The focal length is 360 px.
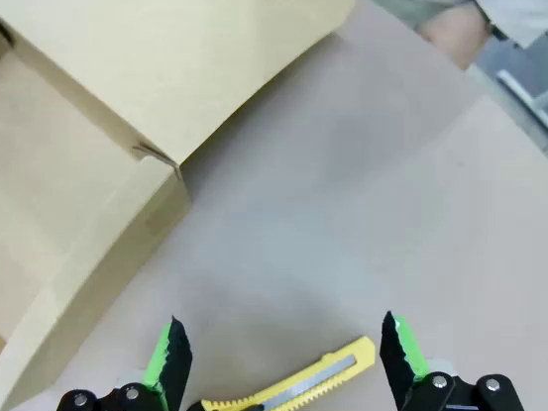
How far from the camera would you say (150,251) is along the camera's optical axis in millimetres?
229

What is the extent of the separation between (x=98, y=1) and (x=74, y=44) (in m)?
0.041

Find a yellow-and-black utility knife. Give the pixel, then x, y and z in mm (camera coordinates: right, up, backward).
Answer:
(284,389), at (7, -128, -228)

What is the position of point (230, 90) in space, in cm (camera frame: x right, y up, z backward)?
(-2.4, 6.4, -19.2)

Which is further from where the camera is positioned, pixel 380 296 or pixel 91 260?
pixel 380 296

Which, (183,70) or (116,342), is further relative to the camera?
(116,342)

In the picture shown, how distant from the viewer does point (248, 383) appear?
233 millimetres

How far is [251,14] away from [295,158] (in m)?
0.112

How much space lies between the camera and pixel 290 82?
11.23 inches

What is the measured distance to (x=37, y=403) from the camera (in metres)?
0.205

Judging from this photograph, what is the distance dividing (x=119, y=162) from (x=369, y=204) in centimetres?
19.3

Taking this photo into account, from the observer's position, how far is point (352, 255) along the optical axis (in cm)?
26.2

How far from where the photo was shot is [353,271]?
259 millimetres

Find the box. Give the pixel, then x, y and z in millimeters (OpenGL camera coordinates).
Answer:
(69, 172), at (-156, 26, -244)

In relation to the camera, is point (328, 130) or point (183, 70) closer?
point (183, 70)

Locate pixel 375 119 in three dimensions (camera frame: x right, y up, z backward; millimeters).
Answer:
(85, 73, -289)

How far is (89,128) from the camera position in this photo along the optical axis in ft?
0.832

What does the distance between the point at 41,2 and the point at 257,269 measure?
24.8cm

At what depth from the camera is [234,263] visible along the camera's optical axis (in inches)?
9.82
